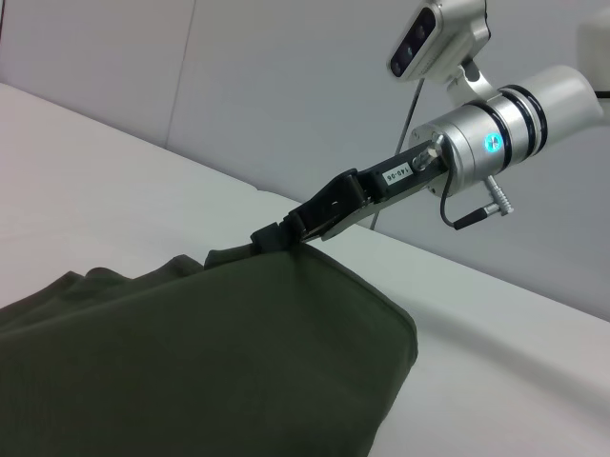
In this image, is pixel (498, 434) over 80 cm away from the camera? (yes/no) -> No
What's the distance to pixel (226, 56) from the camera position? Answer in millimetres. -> Approx. 905 mm
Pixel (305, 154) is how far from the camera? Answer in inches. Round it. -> Approx. 35 in
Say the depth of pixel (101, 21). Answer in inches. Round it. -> Approx. 38 in
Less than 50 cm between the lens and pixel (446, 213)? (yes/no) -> No
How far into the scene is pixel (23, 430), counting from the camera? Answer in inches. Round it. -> Approx. 11 in
